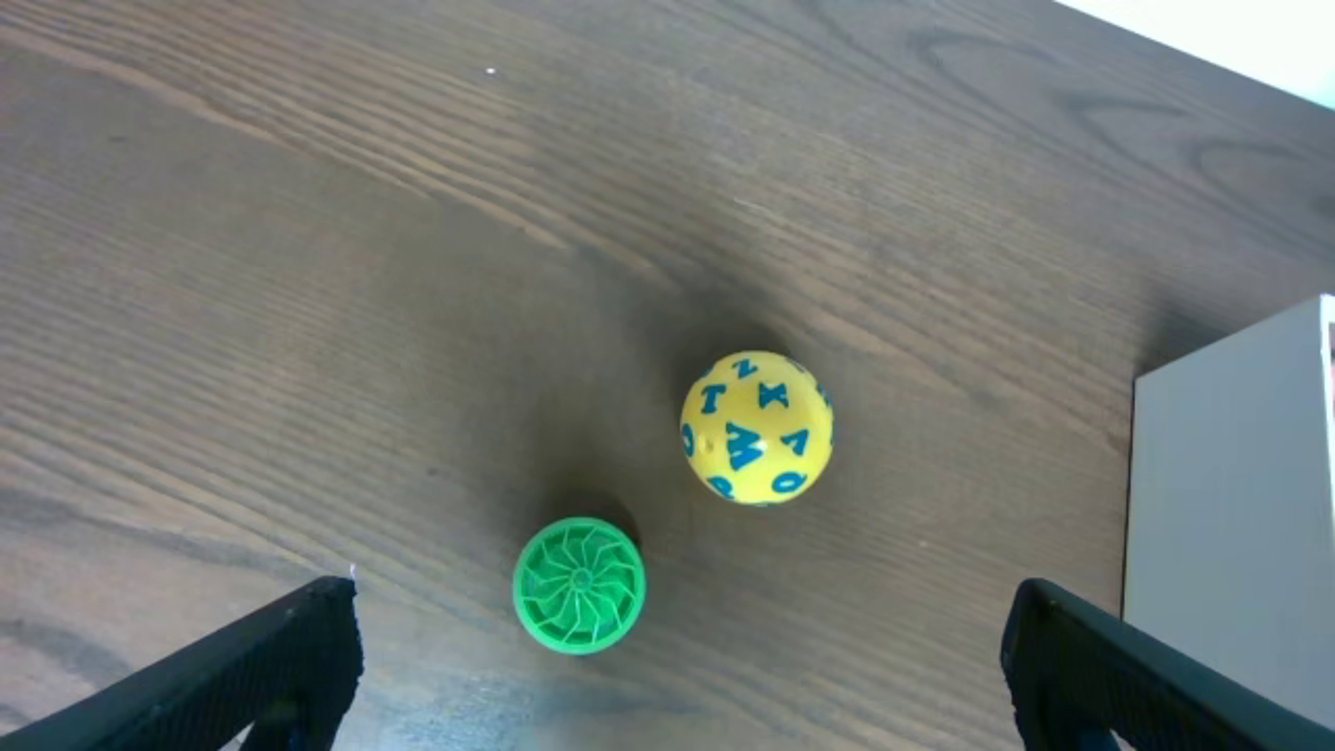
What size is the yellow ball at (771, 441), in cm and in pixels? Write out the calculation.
Physical size ≈ 6.1 cm
Edge pixels: (705, 375), (813, 483)
Size in the image = √((813 - 705)² + (483 - 375)²) = 153 px
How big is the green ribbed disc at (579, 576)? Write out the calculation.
Physical size ≈ 5.1 cm
Edge pixels: (579, 518), (579, 653)
Size in the image = 653 - 518 = 135 px
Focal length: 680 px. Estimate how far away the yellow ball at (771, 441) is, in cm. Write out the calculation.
Depth = focal length × physical size / size in the image = 680 × 6.1 / 153 = 27.1 cm
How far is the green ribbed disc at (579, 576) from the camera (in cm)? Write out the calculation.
Depth = focal length × physical size / size in the image = 680 × 5.1 / 135 = 25.7 cm
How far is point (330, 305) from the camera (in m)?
0.314
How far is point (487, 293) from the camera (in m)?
0.330
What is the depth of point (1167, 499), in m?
0.322
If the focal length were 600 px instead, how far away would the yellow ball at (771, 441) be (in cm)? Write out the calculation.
Depth = focal length × physical size / size in the image = 600 × 6.1 / 153 = 23.9 cm
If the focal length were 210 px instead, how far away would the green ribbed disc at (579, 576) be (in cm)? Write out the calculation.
Depth = focal length × physical size / size in the image = 210 × 5.1 / 135 = 7.9 cm
